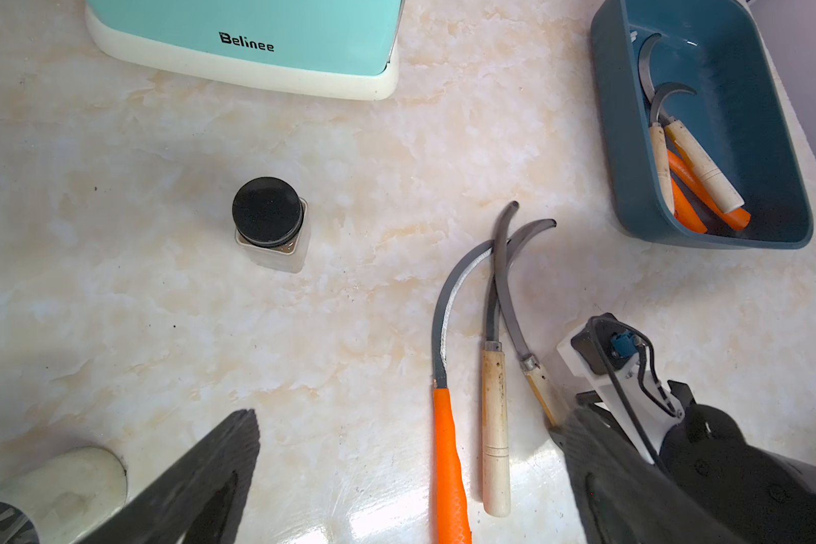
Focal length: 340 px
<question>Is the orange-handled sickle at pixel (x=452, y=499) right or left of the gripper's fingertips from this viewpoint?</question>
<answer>right</answer>
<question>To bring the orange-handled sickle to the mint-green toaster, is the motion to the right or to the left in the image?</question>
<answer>left</answer>
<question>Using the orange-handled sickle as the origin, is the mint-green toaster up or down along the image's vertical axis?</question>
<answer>up</answer>
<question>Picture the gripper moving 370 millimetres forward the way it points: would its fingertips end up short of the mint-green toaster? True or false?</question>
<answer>false</answer>
